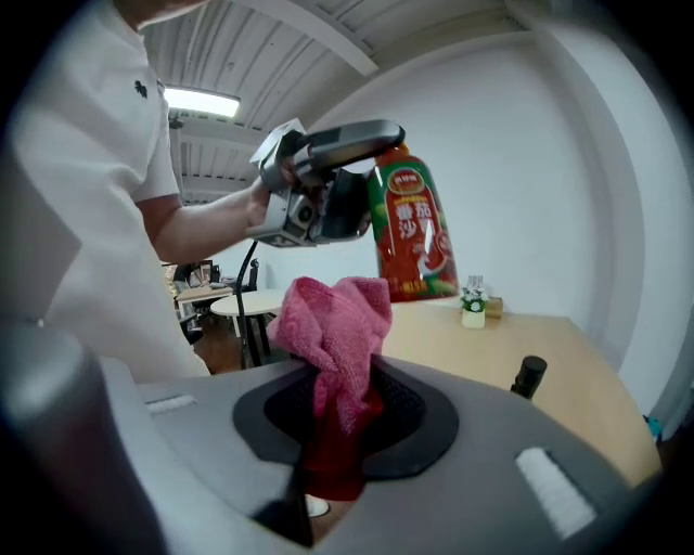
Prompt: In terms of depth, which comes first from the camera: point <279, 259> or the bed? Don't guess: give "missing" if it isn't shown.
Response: missing

Prompt: Check if the cloth is closer to camera than point <473, 255>. Don't guess: give "missing" if it isn't shown.
Response: Yes

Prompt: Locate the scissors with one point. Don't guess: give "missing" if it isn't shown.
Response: missing

Prompt: Could you check which is nearer to the camera, point <394, 171> or point <273, 191>?
Response: Point <394, 171>

